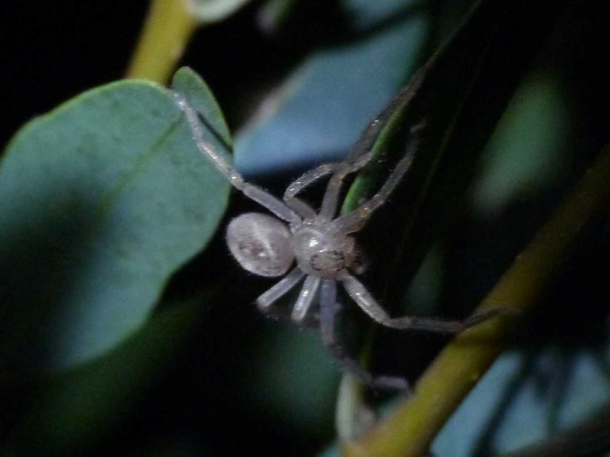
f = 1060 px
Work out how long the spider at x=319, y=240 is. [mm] Approximately 42mm.
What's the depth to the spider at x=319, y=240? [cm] Approximately 12.4cm.
